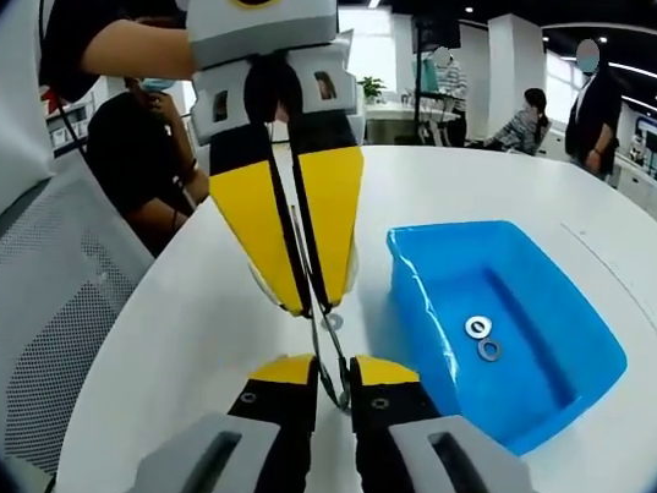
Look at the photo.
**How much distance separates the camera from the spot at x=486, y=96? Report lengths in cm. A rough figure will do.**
approx. 336 centimetres

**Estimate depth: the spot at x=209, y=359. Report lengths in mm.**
approx. 159 millimetres

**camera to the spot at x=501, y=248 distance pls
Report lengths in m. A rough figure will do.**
approx. 0.19 metres

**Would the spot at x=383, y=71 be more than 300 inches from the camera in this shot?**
no

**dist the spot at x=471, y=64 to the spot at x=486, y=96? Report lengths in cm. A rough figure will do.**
approx. 64 centimetres

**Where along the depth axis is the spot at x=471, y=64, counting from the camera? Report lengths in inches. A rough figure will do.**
approx. 123 inches

